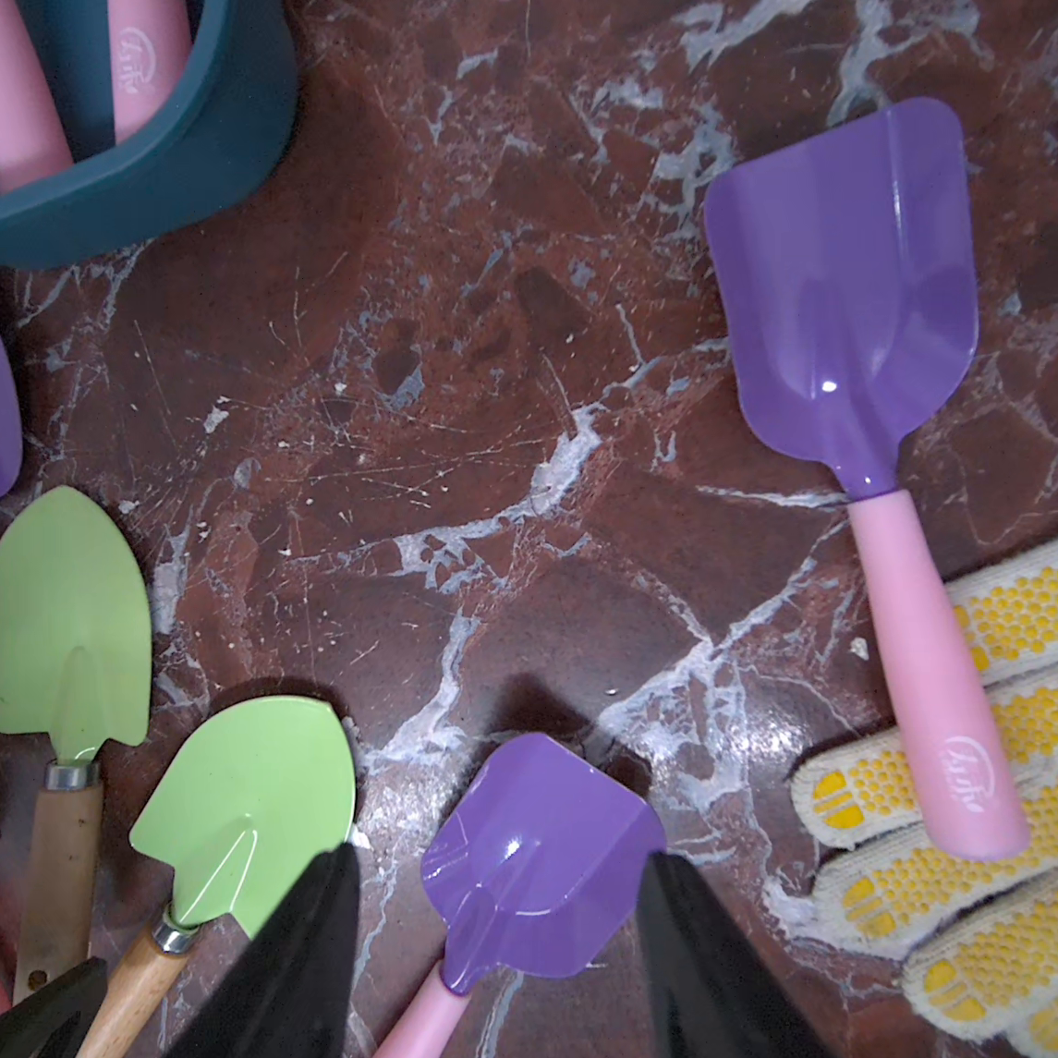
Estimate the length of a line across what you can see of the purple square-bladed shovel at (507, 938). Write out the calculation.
Real size ≈ 6.0 cm
Endpoints: (424, 882), (563, 976)
Size in the image = √((563 − 424)² + (976 − 882)²) = 168 px
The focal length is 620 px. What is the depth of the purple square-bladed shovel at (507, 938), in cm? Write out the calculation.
Depth = focal length × real size ÷ size in the image = 620 × 6.0 ÷ 168 = 22.1 cm
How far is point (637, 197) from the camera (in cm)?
20.5
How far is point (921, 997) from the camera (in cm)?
21.5
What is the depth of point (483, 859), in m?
0.229
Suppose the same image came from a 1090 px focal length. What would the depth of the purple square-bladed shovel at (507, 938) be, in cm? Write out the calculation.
Depth = focal length × real size ÷ size in the image = 1090 × 6.0 ÷ 168 = 38.9 cm
